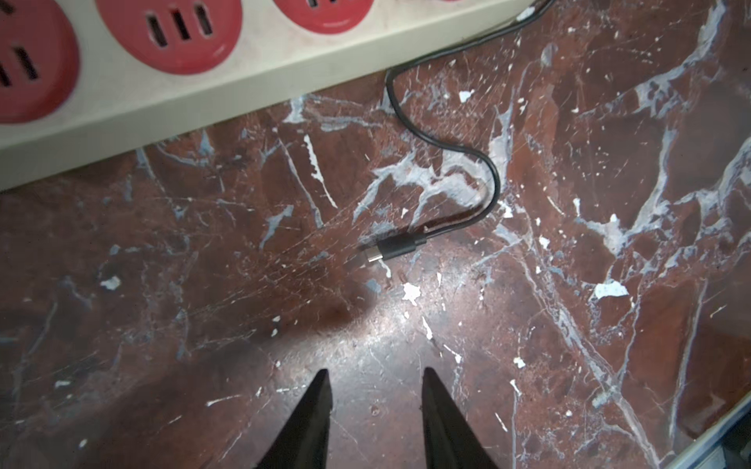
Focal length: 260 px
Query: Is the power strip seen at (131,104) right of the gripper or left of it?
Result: Going by the photo, left.
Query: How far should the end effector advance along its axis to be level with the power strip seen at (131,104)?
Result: Roughly 2.1 cm ahead of the tips.
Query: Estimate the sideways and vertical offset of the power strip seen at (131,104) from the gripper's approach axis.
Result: You'd move 7.0 cm left and 8.5 cm up.
